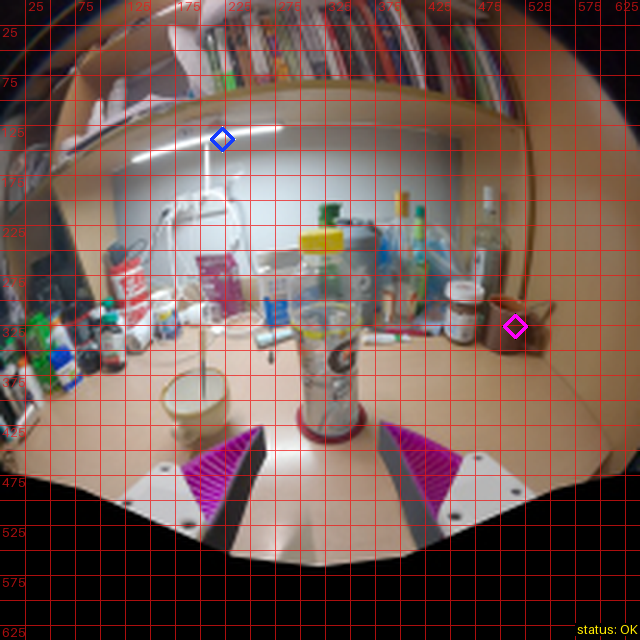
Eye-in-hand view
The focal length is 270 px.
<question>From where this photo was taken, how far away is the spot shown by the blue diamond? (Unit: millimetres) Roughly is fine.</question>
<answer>618 mm</answer>
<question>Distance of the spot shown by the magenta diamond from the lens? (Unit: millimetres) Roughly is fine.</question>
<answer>407 mm</answer>
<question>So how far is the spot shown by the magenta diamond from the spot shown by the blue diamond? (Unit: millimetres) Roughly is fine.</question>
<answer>885 mm</answer>
